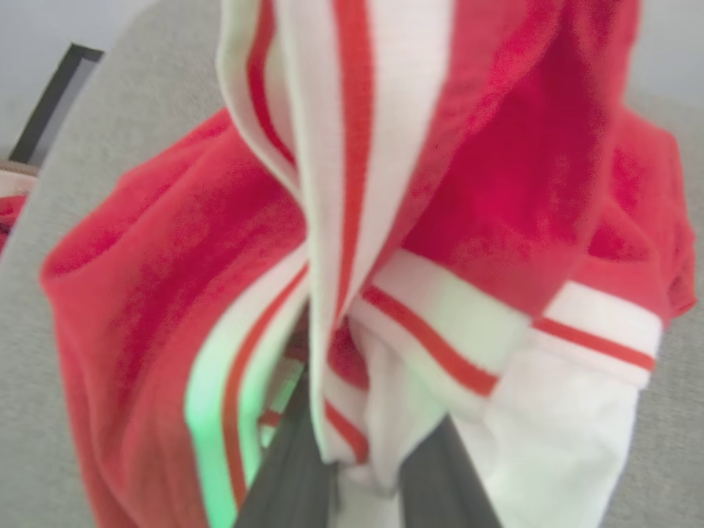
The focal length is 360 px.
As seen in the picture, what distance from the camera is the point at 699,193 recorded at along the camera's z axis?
0.165 metres

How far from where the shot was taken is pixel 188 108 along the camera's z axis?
0.616 feet

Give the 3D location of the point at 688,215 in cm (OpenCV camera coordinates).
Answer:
(16.5, -2.4, 16.2)

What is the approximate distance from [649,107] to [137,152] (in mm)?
276

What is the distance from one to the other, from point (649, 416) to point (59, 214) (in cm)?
28.8

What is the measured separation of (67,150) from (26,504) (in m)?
0.169

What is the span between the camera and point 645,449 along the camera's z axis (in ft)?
0.454

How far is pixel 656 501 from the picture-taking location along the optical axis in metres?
0.135

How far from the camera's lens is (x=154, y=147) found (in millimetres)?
183

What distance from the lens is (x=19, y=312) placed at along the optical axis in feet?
0.570

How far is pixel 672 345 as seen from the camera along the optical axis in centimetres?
14.7

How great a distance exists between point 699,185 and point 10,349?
0.348m

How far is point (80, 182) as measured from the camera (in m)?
0.184

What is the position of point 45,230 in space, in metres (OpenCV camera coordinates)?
(-0.153, -0.017, 0.180)

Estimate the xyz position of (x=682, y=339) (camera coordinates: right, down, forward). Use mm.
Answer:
(146, 34, 147)

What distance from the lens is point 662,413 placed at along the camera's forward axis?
14.1 centimetres
